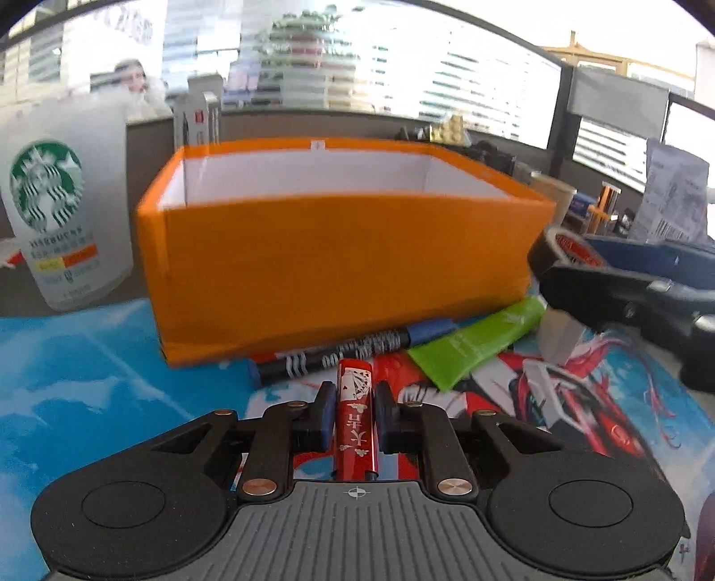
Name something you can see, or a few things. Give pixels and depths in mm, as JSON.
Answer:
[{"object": "small white block", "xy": [558, 336], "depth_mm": 217}, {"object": "red lighter", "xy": [355, 416], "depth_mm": 116}, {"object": "green tube", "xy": [478, 343], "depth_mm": 219}, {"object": "blue cap", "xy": [432, 331], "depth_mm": 224}, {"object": "open orange box", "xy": [339, 260], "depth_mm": 180}]

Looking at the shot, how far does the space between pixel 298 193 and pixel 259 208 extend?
0.209 m

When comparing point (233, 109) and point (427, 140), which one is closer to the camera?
point (233, 109)

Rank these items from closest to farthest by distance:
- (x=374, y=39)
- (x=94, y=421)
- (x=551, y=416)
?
(x=94, y=421)
(x=551, y=416)
(x=374, y=39)

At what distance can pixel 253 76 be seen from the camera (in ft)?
1.195

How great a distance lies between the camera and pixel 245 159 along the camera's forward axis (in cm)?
29.7

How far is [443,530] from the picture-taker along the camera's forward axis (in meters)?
0.048

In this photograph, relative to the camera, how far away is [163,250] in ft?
0.465

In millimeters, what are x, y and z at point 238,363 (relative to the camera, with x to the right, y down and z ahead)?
(-76, 34, 199)

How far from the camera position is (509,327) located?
0.769 feet

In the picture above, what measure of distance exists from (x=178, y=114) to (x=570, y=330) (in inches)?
19.06

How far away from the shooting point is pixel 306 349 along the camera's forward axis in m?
0.209

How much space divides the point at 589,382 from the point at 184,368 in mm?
293

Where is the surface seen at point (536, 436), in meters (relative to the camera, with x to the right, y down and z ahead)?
(0.048, 0.035, 0.077)

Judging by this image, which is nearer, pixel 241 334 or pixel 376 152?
pixel 241 334

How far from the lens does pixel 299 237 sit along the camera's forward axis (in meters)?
0.164

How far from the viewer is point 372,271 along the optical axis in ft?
0.632

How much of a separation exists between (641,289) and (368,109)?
47.6cm
